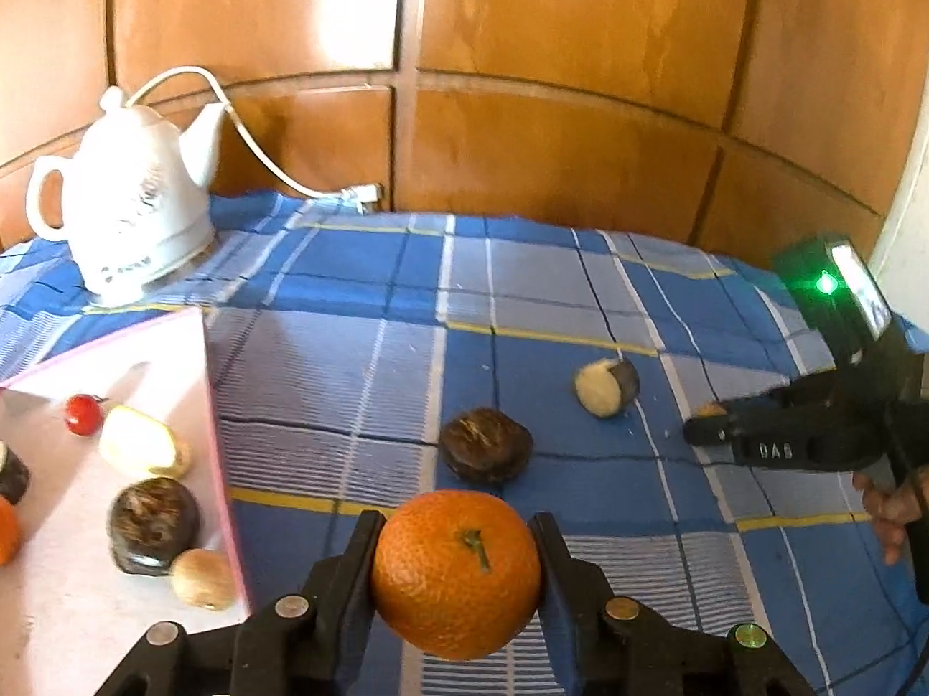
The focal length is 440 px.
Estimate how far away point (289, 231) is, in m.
0.408
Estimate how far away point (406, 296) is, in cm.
33.4
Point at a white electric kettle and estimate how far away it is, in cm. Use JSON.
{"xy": [136, 180], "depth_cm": 25.9}
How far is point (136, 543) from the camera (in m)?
0.145
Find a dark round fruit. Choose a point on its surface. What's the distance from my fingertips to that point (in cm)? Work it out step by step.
Where the fingertips would meet: pixel (453, 522), depth ≈ 13.1 cm
Dark round fruit: pixel (484, 445), depth ≈ 21.1 cm
Forward = object depth - fingertip depth = 21.1 - 13.1 = 8.0 cm
Right of the fingertips ≈ 1.4 cm
Down from the fingertips ≈ -1.6 cm
Total distance = √(forward² + right² + down²) = √(8.0² + 1.4² + (-1.6)²) = 8.3 cm
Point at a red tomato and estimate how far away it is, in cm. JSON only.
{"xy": [85, 416], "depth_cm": 19.8}
